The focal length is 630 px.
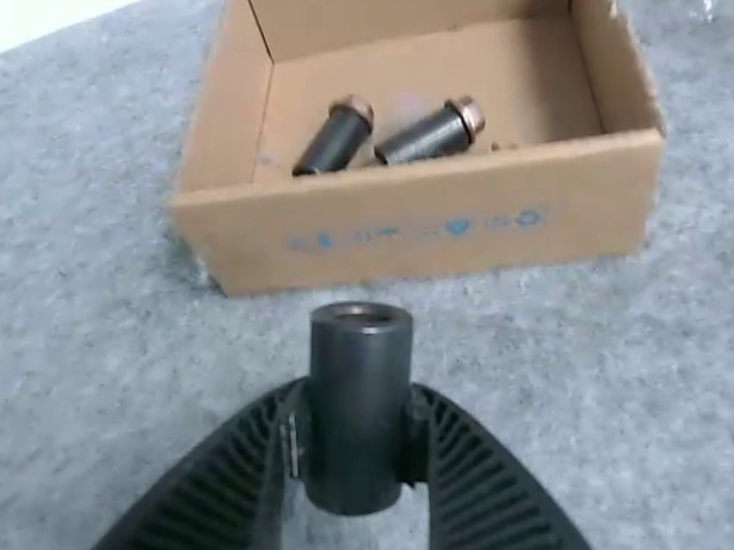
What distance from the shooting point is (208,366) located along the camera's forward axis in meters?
0.223

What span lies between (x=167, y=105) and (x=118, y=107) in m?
0.030

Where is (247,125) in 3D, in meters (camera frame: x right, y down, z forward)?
(-0.052, -0.065, 0.278)

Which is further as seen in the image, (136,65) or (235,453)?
(136,65)

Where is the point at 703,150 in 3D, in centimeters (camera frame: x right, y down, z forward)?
(12.4, -4.6, 23.0)

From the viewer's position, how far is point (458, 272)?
0.221 m

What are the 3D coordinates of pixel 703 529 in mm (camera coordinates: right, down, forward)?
(85, 64, 157)

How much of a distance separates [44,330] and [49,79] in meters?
0.185

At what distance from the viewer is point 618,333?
0.633ft

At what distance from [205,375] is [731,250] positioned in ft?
0.591

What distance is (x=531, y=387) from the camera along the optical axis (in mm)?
189

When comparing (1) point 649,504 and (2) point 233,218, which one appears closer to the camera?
(1) point 649,504

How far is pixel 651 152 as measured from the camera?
17.6cm

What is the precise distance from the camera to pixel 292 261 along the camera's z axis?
22.0 centimetres

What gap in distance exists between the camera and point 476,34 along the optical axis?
0.989 ft

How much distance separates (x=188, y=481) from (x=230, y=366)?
0.135 m

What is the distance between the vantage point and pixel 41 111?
0.351 metres

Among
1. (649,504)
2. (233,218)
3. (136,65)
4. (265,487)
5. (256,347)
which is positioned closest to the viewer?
(265,487)

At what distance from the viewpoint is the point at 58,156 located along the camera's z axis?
32.2cm

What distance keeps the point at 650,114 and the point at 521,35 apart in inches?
4.97

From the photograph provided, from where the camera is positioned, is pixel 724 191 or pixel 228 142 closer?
pixel 724 191

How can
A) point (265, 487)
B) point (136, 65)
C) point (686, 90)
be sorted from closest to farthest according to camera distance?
point (265, 487) < point (686, 90) < point (136, 65)

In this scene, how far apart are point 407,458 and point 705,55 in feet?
0.766
